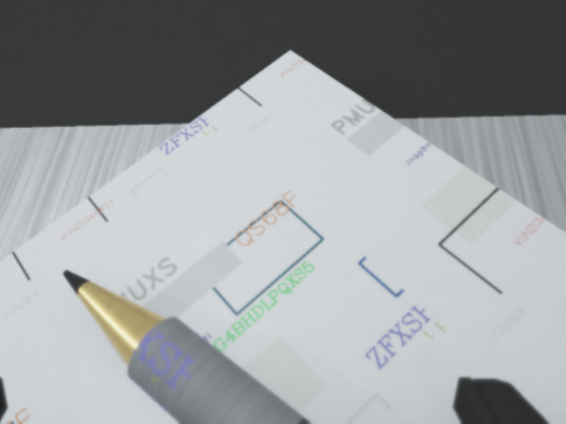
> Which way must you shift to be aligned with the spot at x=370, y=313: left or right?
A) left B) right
B) right
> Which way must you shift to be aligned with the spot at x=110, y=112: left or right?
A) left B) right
A) left
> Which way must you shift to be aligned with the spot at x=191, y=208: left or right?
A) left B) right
A) left
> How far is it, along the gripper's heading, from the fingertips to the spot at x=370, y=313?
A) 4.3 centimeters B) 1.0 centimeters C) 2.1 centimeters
C) 2.1 centimeters
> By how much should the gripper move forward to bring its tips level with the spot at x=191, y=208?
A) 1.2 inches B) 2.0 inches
B) 2.0 inches
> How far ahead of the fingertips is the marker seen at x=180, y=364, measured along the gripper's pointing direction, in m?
0.007 meters
